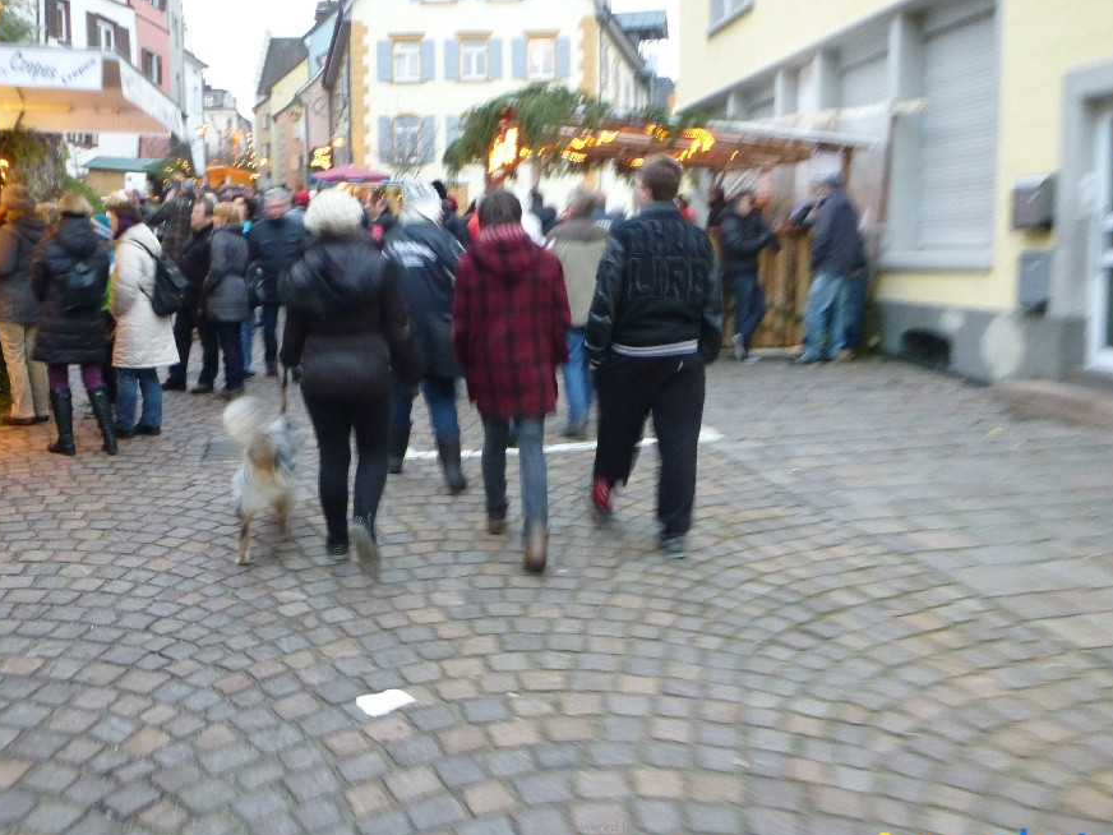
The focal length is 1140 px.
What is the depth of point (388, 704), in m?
3.850
